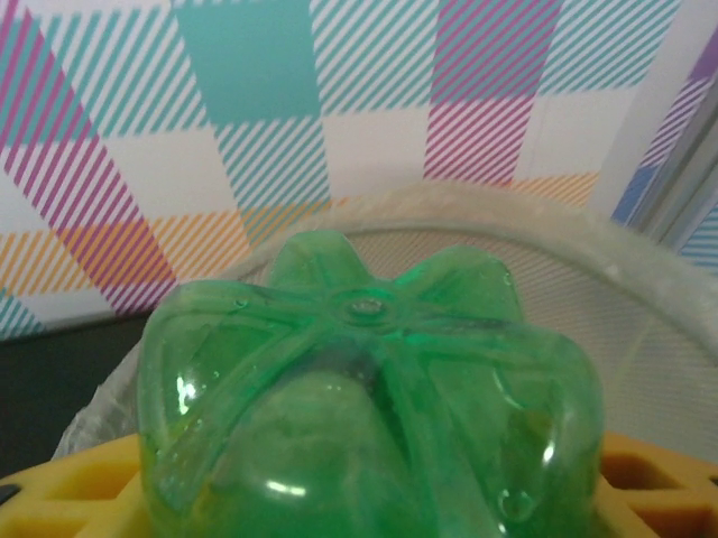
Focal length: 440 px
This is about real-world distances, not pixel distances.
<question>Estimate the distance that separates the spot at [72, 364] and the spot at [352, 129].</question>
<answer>That's roughly 351 millimeters.</answer>
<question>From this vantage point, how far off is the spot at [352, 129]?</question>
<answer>Depth: 363 millimeters.</answer>
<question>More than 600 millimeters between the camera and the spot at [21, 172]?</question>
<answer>No.</answer>
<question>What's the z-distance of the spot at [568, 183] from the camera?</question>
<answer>434 millimeters.</answer>
